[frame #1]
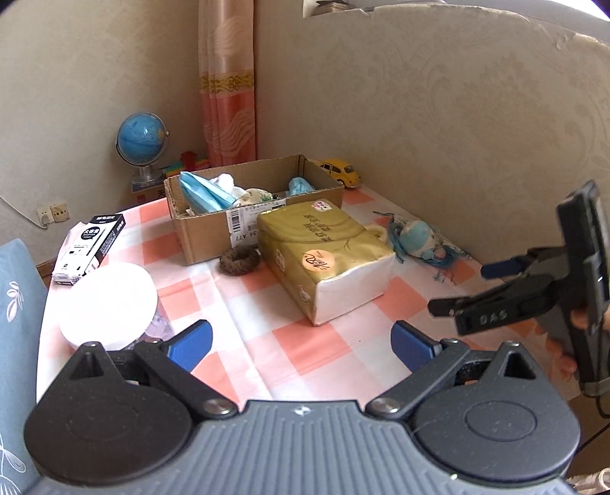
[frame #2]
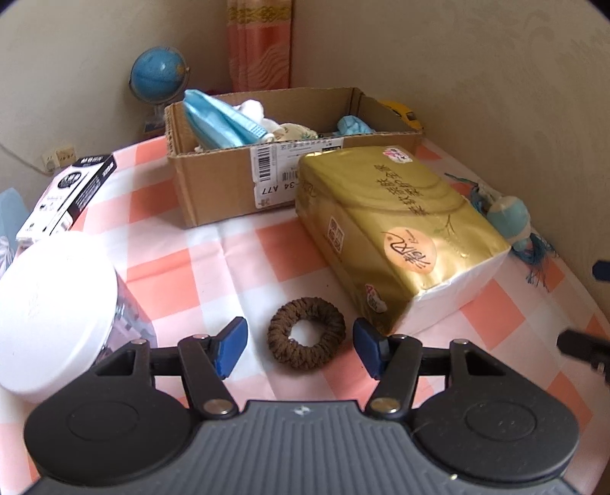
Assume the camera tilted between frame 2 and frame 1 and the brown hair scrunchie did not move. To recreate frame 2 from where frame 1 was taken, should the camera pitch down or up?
Up.

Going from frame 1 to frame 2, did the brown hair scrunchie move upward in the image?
No.

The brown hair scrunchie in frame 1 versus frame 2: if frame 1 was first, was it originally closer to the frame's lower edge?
No.

